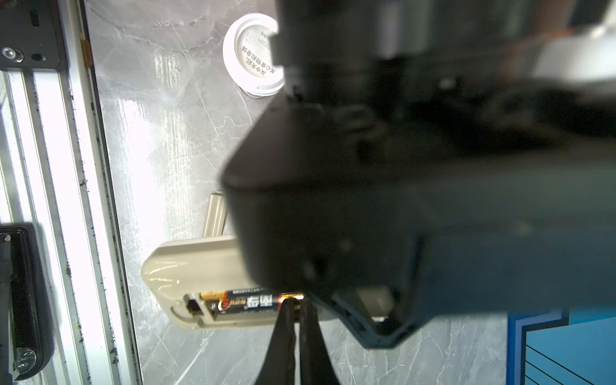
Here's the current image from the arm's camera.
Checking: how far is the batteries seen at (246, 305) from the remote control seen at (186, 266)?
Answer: Roughly 31 mm in a straight line.
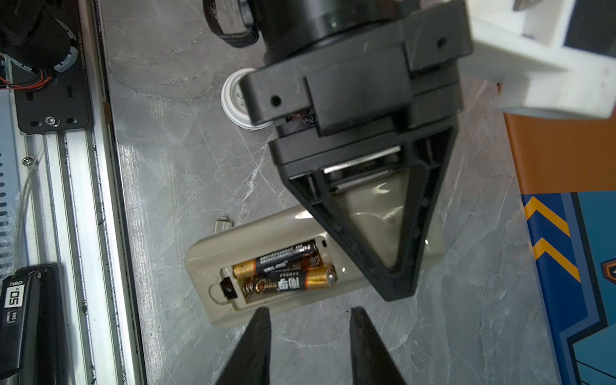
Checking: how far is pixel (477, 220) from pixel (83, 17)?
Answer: Roughly 705 mm in a straight line.
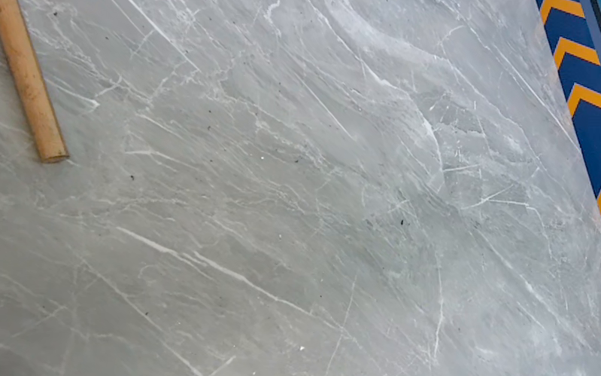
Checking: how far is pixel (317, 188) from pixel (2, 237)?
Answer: Roughly 184 mm in a straight line.
